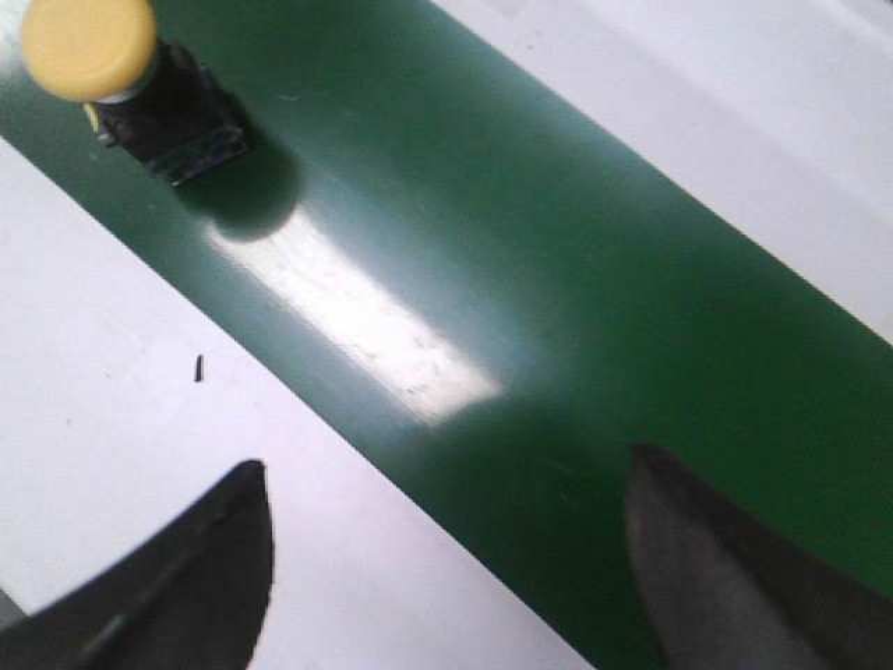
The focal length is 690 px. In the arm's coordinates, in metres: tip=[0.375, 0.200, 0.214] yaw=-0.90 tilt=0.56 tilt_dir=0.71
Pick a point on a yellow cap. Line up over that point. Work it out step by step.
Yellow cap: at (88, 49)
Going straight down, the gripper lands at: (467, 481)
Gap right in the picture ≈ -0.083 m
Gap up in the picture ≈ 0.101 m
Picture right, in the arm's axes = (cos(yaw), sin(yaw)) = (cos(-0.90), sin(-0.90)) = (0.622, -0.783)
Picture up, in the arm's axes = (-sin(yaw), cos(yaw)) = (0.783, 0.622)
Move = gap right × picture right + gap up × picture up = -0.083 × (0.622, -0.783) + 0.101 × (0.783, 0.622) = (0.027, 0.128) m
New position = tip + move = (0.375, 0.200) + (0.027, 0.128) = (0.402, 0.328) m
Distance to move = √(0.027² + 0.128²) = 0.131 m
Lined up to begin with (within 0.02 m)? 0.131 ≥ 0.02, so no
